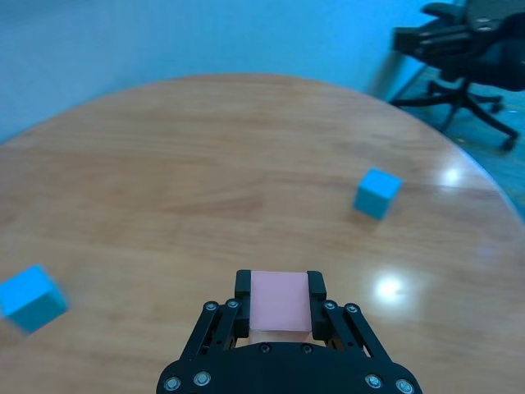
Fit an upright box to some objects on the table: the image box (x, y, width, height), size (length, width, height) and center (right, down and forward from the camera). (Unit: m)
- blue cube: [354, 169, 49, 50]; [0.033, 0.031, 0.030]; [0.107, -0.001, 0.302] m

